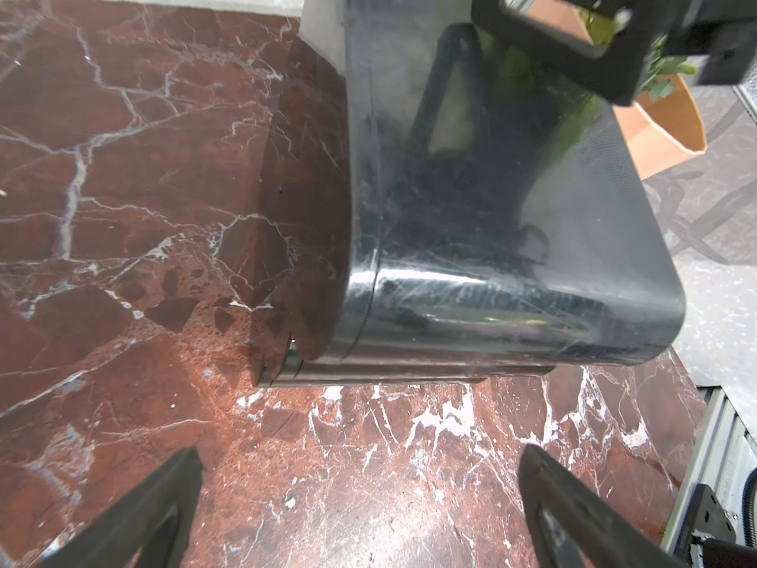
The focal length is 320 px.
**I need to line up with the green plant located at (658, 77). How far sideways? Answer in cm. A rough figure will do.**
About 29cm right, I think.

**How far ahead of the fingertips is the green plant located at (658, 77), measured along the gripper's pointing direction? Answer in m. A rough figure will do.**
0.29m from the fingertips.

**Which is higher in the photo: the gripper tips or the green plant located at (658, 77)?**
The green plant located at (658, 77) is higher in the photo.

